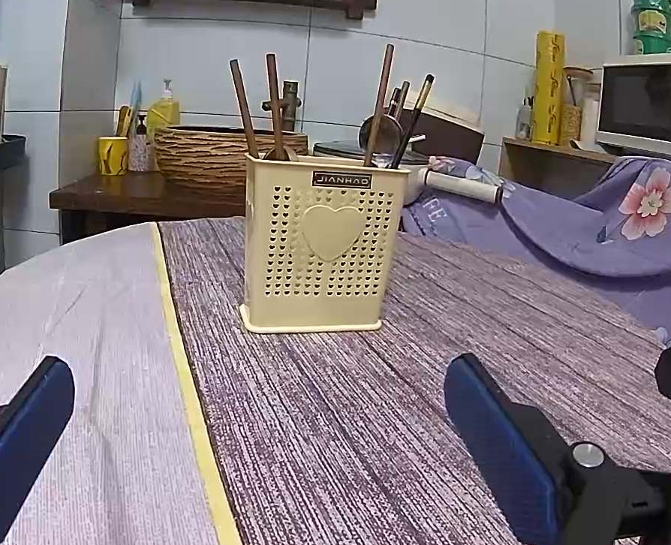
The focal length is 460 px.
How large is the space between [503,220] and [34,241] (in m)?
1.10

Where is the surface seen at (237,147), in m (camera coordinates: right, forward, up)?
(-0.205, 0.938, 0.264)

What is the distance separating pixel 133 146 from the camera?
1158 millimetres

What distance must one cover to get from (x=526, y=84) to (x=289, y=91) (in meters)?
0.85

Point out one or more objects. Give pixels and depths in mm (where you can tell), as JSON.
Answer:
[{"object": "cream perforated utensil holder", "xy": [322, 256], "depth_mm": 405}, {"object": "purple striped cloth", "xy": [371, 451], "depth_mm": 277}, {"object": "counter", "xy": [78, 414]}]

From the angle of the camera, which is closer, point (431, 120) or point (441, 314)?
point (441, 314)

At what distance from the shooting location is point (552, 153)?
52.14 inches

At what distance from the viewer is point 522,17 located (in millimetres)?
1348

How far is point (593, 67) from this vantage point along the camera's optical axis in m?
1.21

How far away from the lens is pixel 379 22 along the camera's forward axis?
1.29 metres

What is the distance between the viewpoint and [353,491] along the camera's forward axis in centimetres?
24.2

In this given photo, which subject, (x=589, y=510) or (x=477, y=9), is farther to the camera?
(x=477, y=9)

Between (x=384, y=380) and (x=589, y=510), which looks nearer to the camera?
(x=589, y=510)

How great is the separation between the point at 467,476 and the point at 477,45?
4.784ft

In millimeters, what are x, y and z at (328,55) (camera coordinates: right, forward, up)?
(-6, 1303, 658)

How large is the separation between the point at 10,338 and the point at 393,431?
31.3 cm

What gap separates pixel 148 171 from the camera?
1.19m

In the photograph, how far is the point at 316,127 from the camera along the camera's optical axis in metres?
1.37
